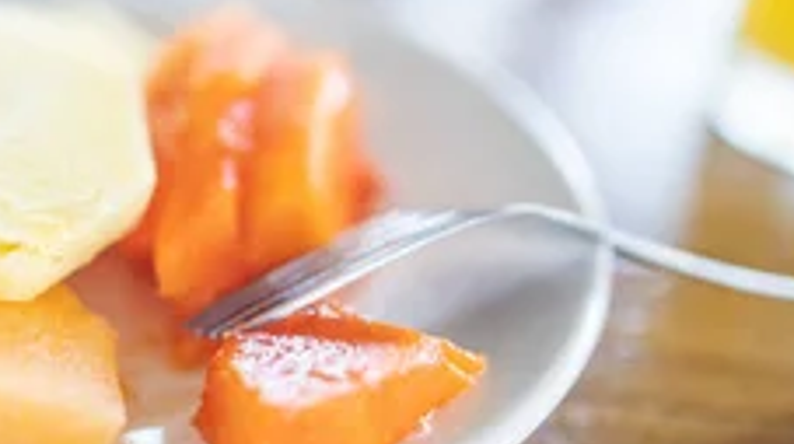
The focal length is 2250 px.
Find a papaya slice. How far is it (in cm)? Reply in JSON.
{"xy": [323, 396], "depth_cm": 35.0}
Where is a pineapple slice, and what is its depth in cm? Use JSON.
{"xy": [19, 145], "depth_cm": 39.3}
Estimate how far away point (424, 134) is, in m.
0.454
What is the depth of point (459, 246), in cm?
41.3
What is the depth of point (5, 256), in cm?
37.1
